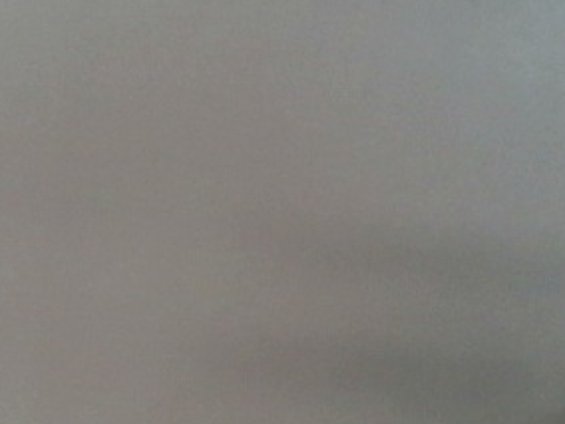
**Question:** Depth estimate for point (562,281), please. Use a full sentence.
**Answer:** From the viewpoint of this photo, point (562,281) is 63.1 cm away.

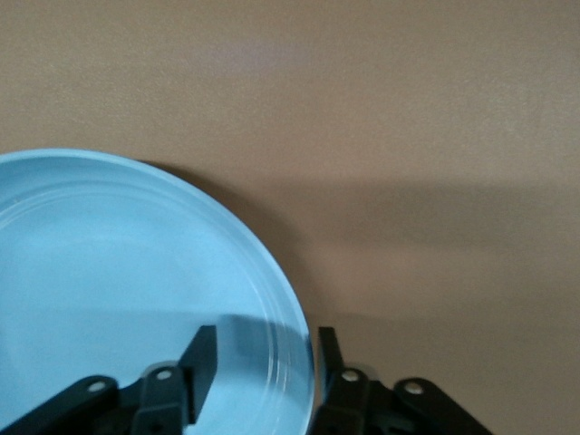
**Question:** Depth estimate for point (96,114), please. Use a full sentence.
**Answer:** From the viewpoint of this photo, point (96,114) is 15.7 cm away.

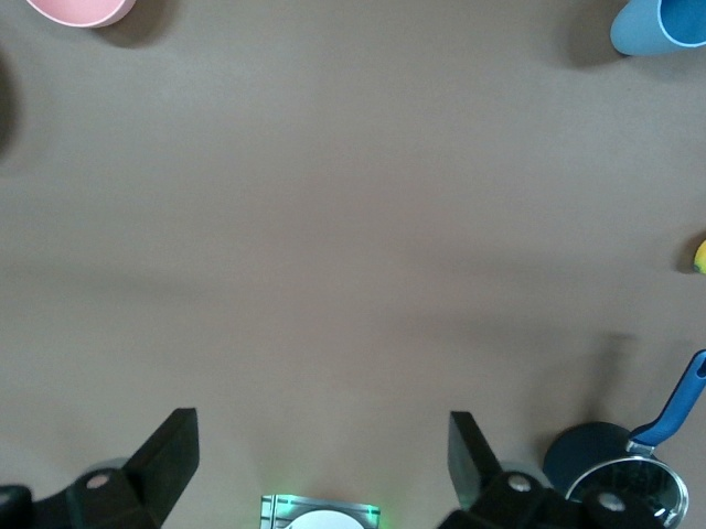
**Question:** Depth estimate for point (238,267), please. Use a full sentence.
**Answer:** From the viewpoint of this photo, point (238,267) is 58.5 cm away.

